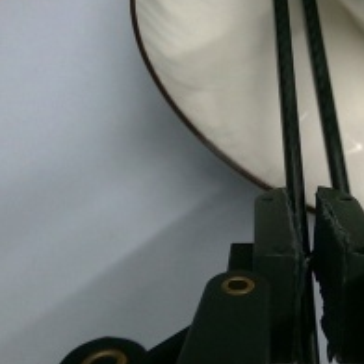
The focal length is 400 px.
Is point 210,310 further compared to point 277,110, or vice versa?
point 277,110

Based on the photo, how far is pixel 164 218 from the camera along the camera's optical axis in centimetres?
14.5

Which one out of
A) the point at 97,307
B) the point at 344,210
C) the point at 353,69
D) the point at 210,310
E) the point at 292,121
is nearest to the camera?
the point at 210,310

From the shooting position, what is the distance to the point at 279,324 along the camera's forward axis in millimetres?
73

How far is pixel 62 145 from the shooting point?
0.159 m

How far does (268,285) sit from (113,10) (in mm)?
155

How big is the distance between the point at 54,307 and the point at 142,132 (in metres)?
0.067

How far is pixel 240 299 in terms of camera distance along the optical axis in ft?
0.211

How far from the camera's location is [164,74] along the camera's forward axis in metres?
0.139

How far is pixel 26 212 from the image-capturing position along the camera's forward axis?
0.150 m

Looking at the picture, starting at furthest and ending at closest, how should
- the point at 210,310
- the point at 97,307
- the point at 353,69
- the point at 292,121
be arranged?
the point at 353,69 → the point at 97,307 → the point at 292,121 → the point at 210,310

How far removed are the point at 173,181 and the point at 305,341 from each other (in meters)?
0.083

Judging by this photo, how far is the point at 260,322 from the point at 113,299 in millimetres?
85

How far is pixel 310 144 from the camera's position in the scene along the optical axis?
5.78 inches

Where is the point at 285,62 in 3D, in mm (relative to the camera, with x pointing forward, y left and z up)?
(117, -31, 36)

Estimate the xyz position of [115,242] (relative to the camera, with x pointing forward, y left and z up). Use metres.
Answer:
(0.143, 0.021, -0.021)

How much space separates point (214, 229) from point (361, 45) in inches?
3.97

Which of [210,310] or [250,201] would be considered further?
[250,201]

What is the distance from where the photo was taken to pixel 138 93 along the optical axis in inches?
6.57

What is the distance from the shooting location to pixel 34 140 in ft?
0.528

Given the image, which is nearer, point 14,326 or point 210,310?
point 210,310

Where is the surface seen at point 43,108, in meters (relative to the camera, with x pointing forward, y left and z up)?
(0.166, 0.050, 0.027)

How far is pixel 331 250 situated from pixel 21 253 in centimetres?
10.6
